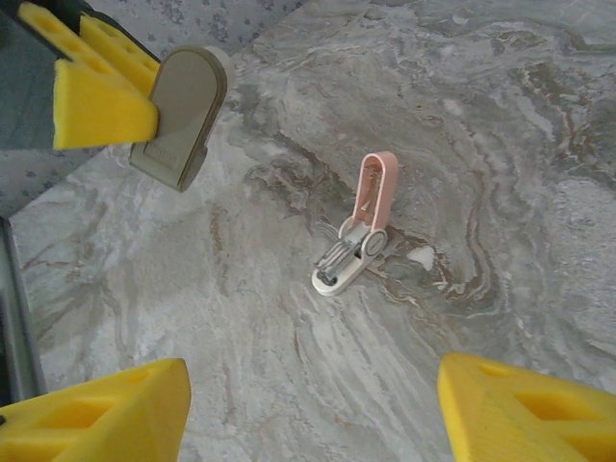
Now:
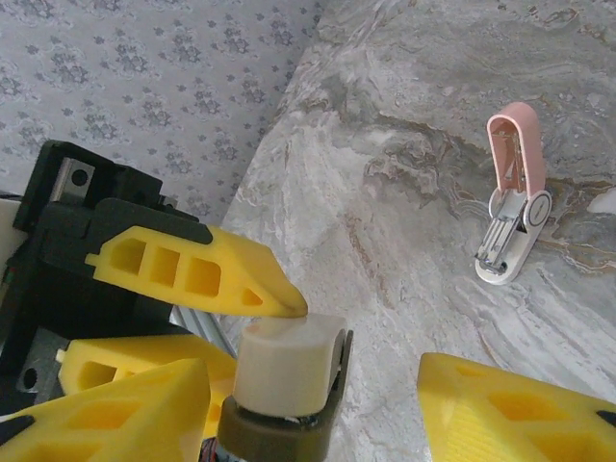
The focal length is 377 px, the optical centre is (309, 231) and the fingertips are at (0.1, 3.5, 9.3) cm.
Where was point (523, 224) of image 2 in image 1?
[360, 250]
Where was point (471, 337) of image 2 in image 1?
[287, 334]
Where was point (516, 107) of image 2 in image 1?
[387, 155]
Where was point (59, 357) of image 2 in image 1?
out of view
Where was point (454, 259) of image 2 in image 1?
[297, 267]
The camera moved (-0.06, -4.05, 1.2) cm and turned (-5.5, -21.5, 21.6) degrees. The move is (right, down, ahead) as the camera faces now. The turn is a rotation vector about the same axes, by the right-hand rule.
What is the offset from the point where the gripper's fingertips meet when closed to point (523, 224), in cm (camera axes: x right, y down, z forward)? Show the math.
Match in image 1: (360, 250)
Lens distortion: small
Corrected for the turn = (360, 250) rotated by (5.5, 21.5, -21.6) degrees = (513, 162)
Parallax in y = 162 − 224 = -62 px
Pixels from centre = 162 − 231 = -69 px
Depth = (focal length × move down − pixels from centre × move ahead) ÷ parallax = (377 × (-4.05) − (-69) × 1.2) ÷ (-62) = (-1526.85 − (-82.8)) ÷ (-62) = -1444.05 ÷ (-62) = 23.3 cm
Right of the camera = (x − centre x) × depth ÷ focal length = (523 − 309) × 23.3 ÷ 377 = 13.2 cm
Down from the camera = (y − centre y) × depth ÷ focal length = (224 − 231) × 23.3 ÷ 377 = -0.4 cm
Offset = (right, down, depth) − fingertips = (13.2, -0.4, 23.3) − (0.1, 3.5, 9.3) = (13.1, -3.9, 14.0) cm
Between the fingers? no
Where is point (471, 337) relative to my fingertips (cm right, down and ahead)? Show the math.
Match in image 1: (287, 334)
Lens distortion: small
Corrected for the turn = (287, 334) rotated by (5.5, 21.5, -21.6) degrees = (464, 275)
Parallax in y = 275 − 337 = -62 px
Pixels from centre = 275 − 231 = 44 px
Depth = (focal length × move down − pixels from centre × move ahead) ÷ parallax = (377 × (-4.05) − 44 × 1.2) ÷ (-62) = (-1526.85 − 52.8) ÷ (-62) = -1579.65 ÷ (-62) = 25.5 cm
Right of the camera = (x − centre x) × depth ÷ focal length = (471 − 309) × 25.5 ÷ 377 = 11.0 cm
Down from the camera = (y − centre y) × depth ÷ focal length = (337 − 231) × 25.5 ÷ 377 = 7.2 cm
Offset = (right, down, depth) − fingertips = (11.0, 7.2, 25.5) − (0.1, 3.5, 9.3) = (10.9, 3.7, 16.2) cm
Between the fingers? no
